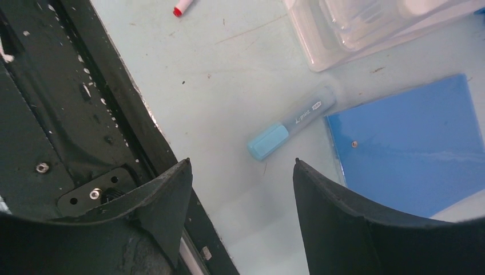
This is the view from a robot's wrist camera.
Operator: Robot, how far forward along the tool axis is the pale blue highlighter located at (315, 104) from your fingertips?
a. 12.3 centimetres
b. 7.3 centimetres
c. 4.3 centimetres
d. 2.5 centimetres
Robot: a
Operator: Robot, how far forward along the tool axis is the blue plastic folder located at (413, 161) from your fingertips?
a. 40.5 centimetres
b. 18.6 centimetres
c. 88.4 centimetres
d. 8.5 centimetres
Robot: d
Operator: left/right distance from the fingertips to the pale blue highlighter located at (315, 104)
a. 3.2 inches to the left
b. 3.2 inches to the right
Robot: b
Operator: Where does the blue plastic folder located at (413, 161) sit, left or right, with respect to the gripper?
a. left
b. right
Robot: b
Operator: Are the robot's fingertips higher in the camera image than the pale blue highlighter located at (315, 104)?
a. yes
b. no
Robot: b
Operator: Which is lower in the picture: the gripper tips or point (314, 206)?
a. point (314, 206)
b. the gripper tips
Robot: a
